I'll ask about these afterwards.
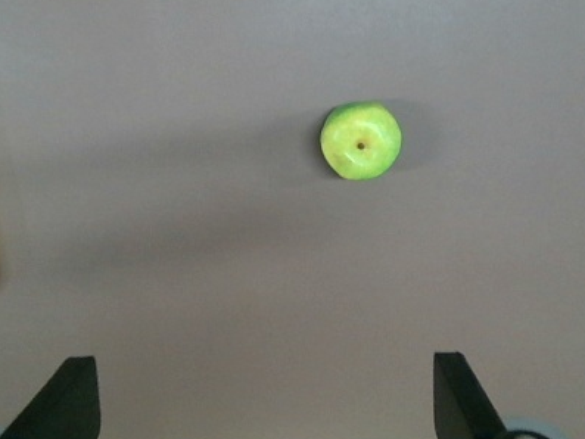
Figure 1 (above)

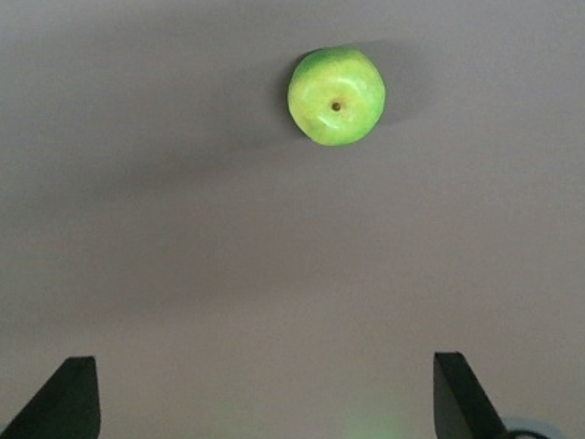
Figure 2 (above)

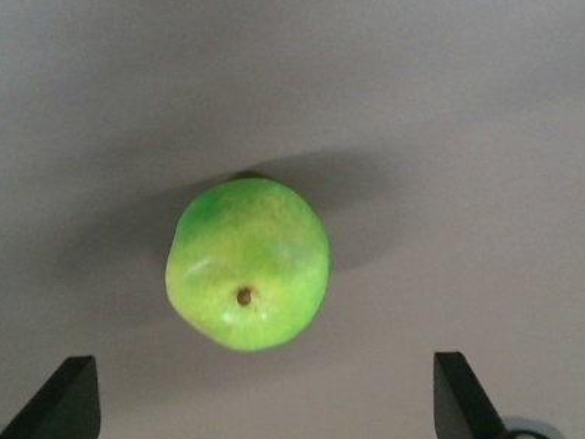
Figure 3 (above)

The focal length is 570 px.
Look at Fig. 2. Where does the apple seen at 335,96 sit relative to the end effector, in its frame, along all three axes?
Travel 38 mm to the right, 74 mm up and 297 mm forward.
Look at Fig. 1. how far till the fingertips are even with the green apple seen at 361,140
Approximately 392 mm.
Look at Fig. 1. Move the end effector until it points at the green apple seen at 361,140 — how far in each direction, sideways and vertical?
Translate 70 mm to the right and 30 mm up.
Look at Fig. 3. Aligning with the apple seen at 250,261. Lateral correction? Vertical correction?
Roughly 12 mm to the left and 2 mm up.
